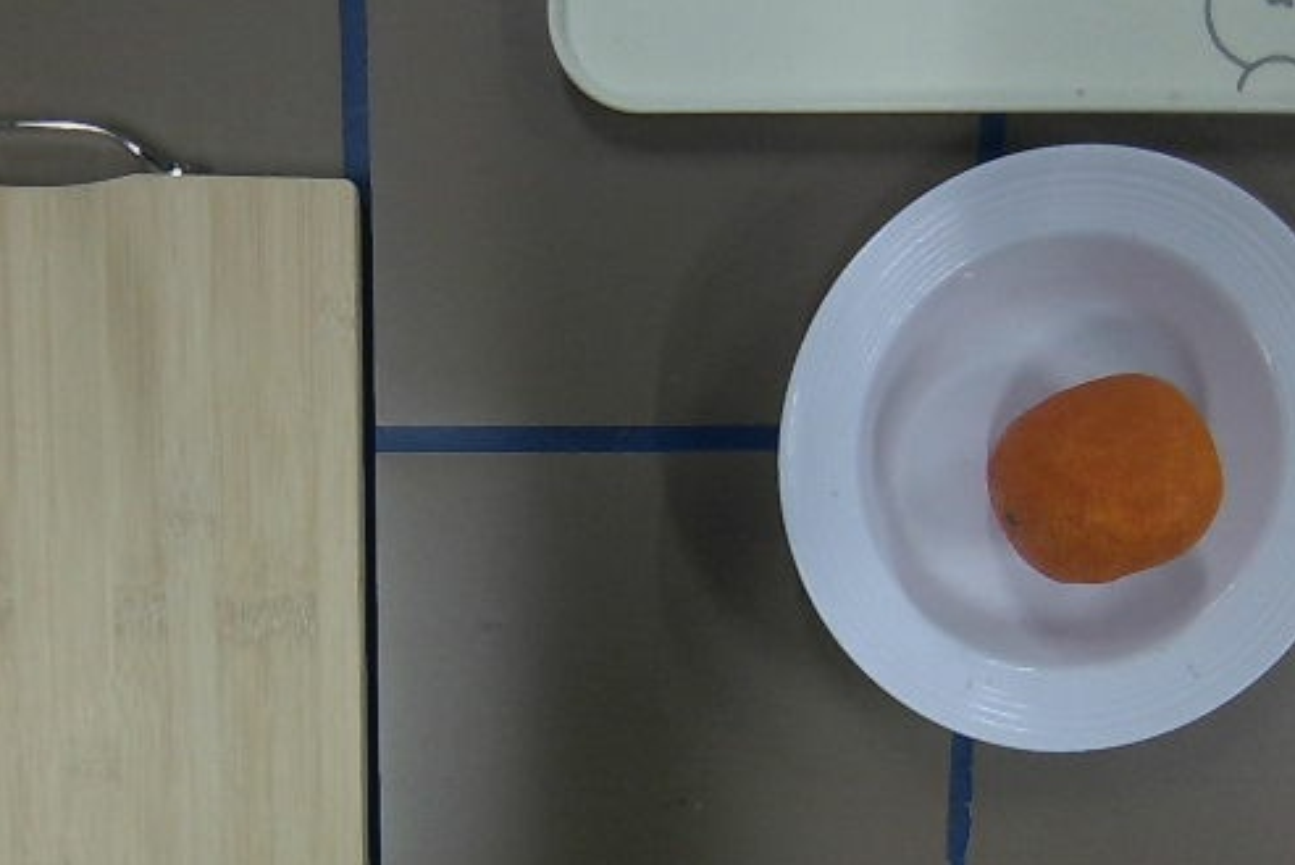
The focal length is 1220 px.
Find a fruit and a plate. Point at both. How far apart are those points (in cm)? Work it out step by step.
Fruit: at (1107, 482), depth: about 41.1 cm
Plate: at (1059, 266), depth: about 45.0 cm
Gap in the image plane: about 8.3 cm
Depth gap = 45.0 - 41.1 = 3.9 cm
Straight-line distance = sqrt(gap in the image plane^2 + depth gap^2) = sqrt(8.3^2 + 3.9^2) = 9.2 cm
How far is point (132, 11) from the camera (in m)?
0.446
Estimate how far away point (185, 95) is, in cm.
45.0
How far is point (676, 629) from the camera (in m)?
0.483
